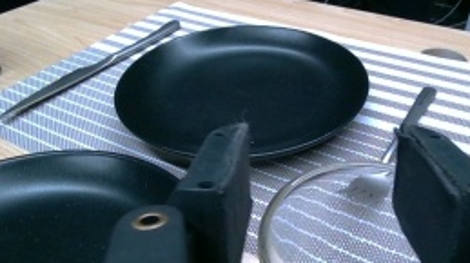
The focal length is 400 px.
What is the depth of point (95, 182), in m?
0.244
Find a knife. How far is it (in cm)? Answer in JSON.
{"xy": [71, 78], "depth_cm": 38.0}
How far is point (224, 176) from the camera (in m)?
0.078
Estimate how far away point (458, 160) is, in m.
0.085
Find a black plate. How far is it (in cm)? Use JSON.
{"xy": [271, 77], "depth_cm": 37.1}
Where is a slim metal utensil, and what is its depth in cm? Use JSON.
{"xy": [367, 187], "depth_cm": 13.5}
